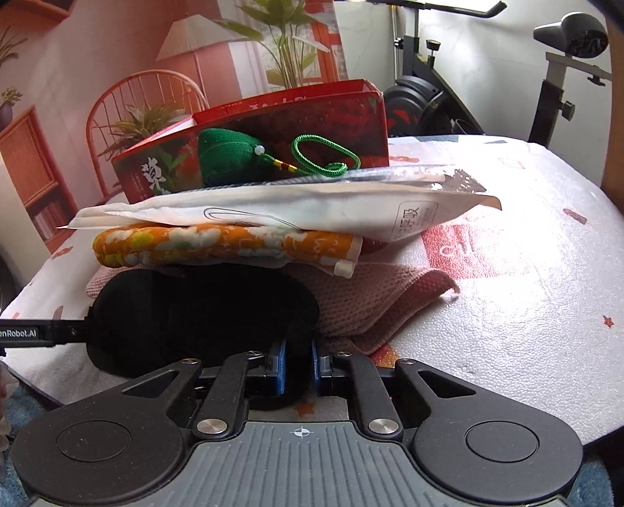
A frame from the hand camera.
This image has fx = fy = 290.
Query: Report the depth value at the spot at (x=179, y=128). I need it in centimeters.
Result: It's 41.2cm away.
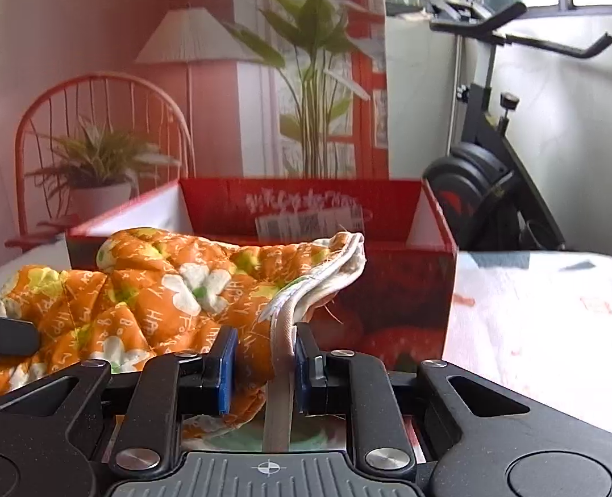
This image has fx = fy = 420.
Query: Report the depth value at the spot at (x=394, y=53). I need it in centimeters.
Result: It's 135.3cm away.
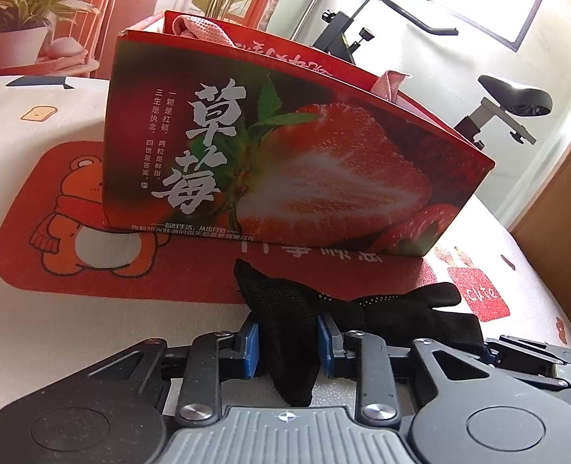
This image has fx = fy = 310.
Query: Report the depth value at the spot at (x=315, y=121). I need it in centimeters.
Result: It's 17.6cm away.
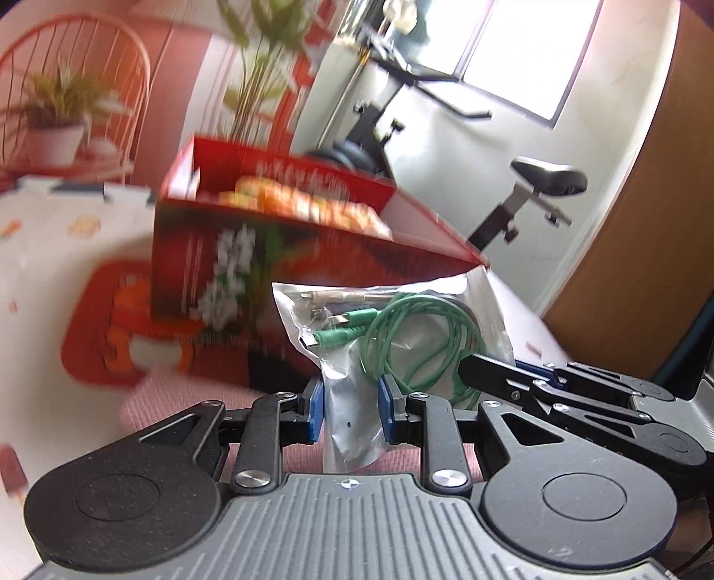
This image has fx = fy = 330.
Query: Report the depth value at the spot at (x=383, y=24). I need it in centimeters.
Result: It's 122.3cm away.
